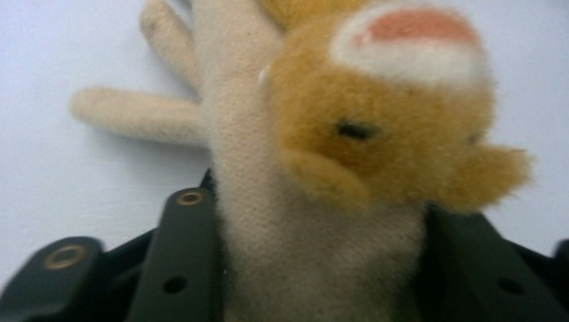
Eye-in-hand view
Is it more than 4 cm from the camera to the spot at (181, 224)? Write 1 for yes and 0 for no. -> 1
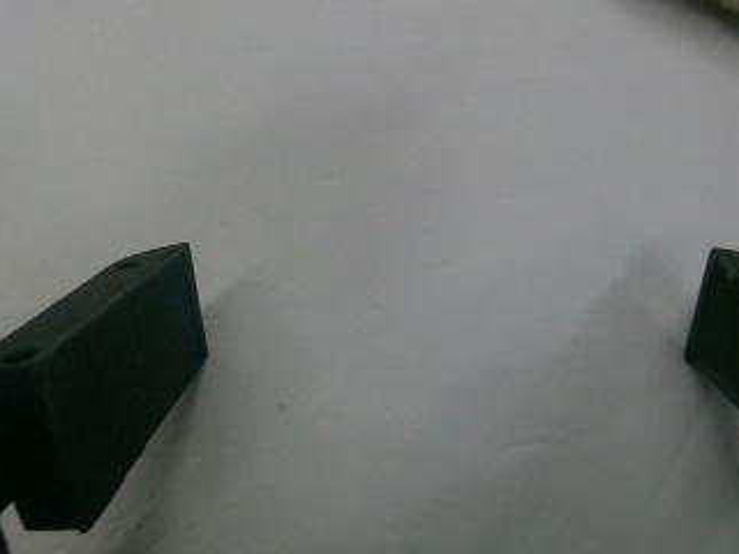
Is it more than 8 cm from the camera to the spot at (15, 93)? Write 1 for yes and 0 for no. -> 1
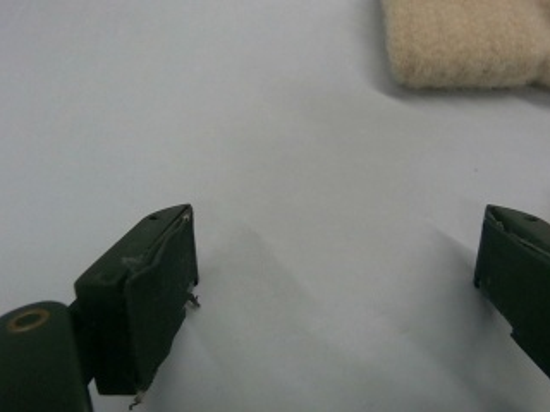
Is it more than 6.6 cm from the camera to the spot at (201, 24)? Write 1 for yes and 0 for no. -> 1
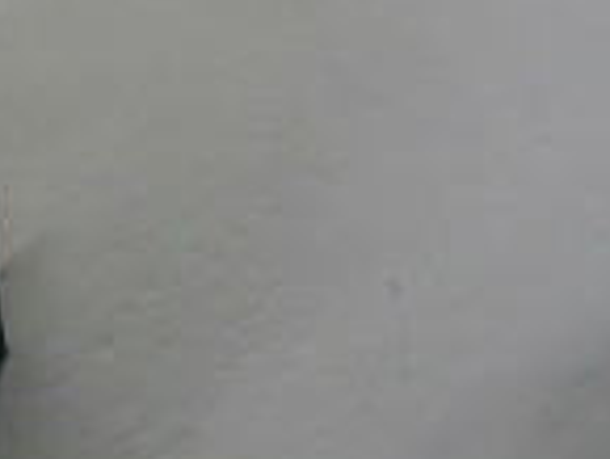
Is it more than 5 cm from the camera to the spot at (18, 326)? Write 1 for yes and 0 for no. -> 1
